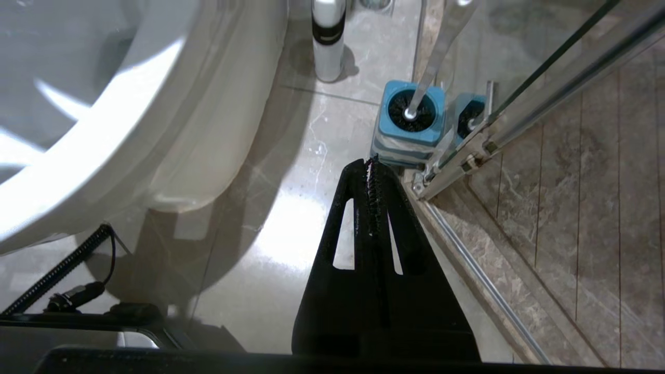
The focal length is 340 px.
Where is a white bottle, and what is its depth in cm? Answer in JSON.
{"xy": [329, 41], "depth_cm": 54.4}
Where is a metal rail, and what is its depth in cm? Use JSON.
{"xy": [521, 108], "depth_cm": 28.2}
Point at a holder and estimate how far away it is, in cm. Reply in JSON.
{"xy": [411, 117], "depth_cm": 50.4}
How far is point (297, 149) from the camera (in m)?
0.638
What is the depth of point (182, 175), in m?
0.483
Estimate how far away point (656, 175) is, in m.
0.617
